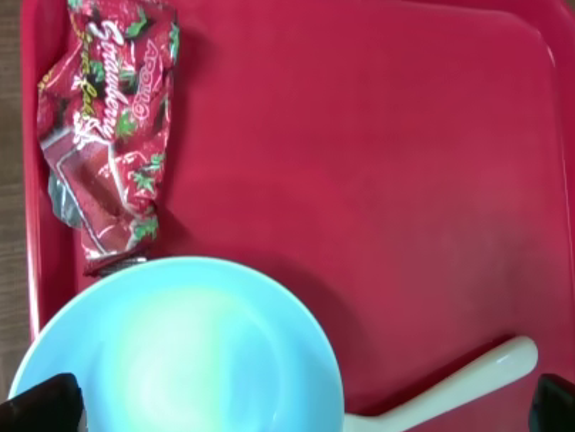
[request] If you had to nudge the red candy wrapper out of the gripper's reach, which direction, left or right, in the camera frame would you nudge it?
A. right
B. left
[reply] B
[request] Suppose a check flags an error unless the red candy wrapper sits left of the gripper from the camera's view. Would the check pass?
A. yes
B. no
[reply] A
